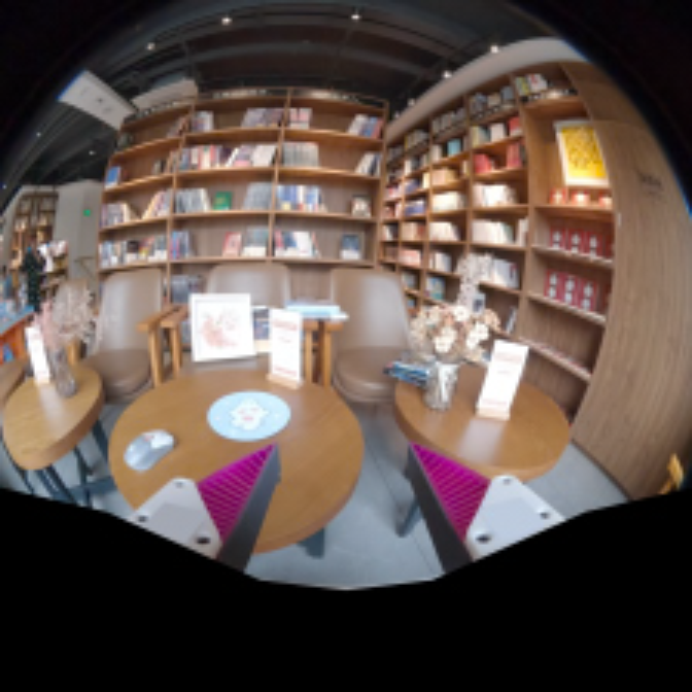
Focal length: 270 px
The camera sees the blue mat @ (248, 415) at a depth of 1.9 feet.
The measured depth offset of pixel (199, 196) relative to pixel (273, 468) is 5.0 feet.
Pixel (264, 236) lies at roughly 6.3 feet from the camera.
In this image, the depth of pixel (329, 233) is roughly 7.5 feet.
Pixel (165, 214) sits 5.3 feet from the camera.
